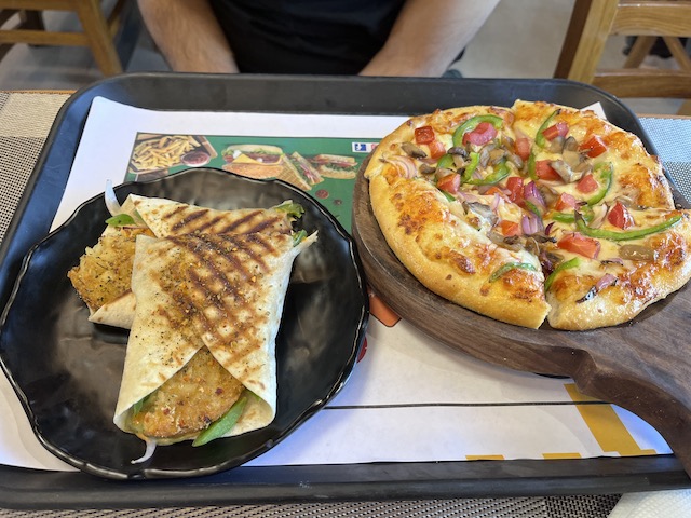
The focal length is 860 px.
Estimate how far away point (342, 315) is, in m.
0.55
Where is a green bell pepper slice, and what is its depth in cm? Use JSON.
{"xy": [625, 232], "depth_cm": 55.2}
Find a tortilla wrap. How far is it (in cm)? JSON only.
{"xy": [179, 225], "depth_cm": 57.7}
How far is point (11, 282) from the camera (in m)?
0.56
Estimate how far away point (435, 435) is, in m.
0.52
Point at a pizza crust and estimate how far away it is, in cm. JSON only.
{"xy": [478, 256], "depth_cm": 52.8}
